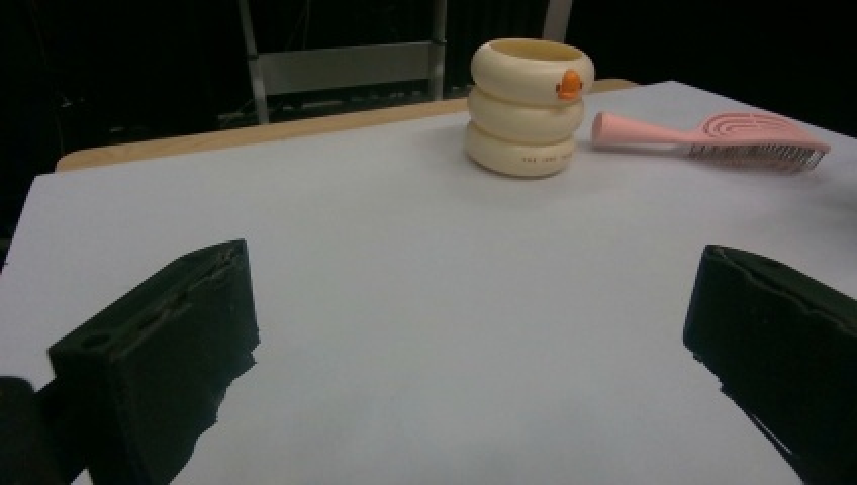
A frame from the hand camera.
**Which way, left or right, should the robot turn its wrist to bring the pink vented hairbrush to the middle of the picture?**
Right.

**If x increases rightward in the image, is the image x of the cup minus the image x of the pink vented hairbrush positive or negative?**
Negative.

